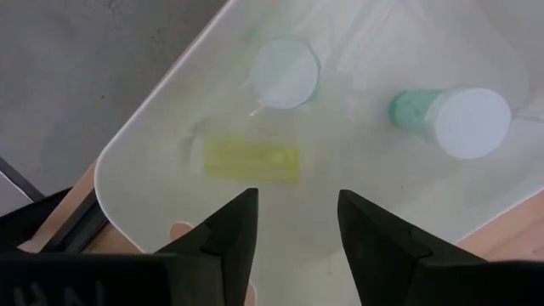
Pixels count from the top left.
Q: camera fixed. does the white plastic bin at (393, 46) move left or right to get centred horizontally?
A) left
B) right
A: A
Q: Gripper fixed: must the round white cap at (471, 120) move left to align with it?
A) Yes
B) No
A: A
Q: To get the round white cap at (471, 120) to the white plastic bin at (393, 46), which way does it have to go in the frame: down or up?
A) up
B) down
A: A
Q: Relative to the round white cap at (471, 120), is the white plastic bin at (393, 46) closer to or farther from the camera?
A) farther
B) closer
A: A
